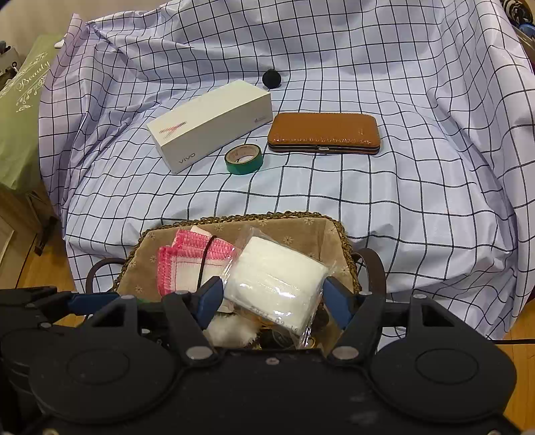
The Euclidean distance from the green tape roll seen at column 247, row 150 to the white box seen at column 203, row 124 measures 7.2 centimeters.
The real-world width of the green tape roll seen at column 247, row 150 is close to 4.7 centimeters.
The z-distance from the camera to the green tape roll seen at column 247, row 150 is 32.0 centimeters.
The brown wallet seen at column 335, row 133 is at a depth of 31.1 centimeters.
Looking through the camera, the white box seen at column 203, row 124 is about 31.2 centimeters away.
